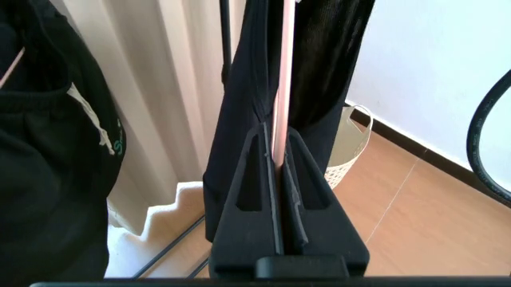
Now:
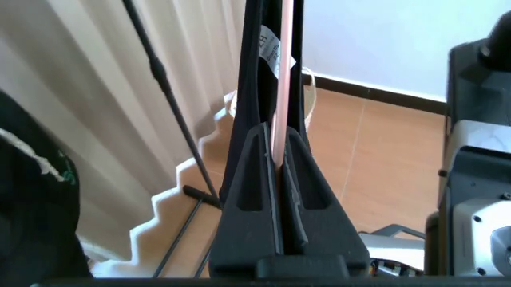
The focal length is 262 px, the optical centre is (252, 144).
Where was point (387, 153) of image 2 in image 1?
[425, 222]
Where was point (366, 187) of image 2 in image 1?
[390, 250]
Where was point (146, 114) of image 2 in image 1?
[200, 107]
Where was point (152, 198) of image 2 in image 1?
[179, 184]
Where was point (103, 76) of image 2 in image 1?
[176, 64]
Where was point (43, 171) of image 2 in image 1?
[101, 142]
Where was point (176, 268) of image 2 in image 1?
[177, 257]
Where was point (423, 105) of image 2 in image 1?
[483, 186]
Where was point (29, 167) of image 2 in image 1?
[91, 135]
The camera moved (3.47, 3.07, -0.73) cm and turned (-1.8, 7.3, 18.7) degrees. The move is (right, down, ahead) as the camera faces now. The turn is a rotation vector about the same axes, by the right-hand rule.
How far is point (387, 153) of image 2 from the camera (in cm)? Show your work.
Match in image 1: (425, 222)
Lens distortion: small
Corrected for the turn = (425, 222) rotated by (1.8, -7.3, -18.7) degrees = (393, 158)
Parallax in x = 393 - 387 = 6 px, too small to triangulate
Estimated depth: about 138.0 cm
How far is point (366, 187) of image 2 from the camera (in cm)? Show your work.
Match in image 1: (390, 250)
Lens distortion: small
Corrected for the turn = (390, 250) rotated by (1.8, -7.3, -18.7) degrees = (372, 194)
Parallax in y = 194 - 187 = 7 px, too small to triangulate
Estimated depth: about 127.2 cm
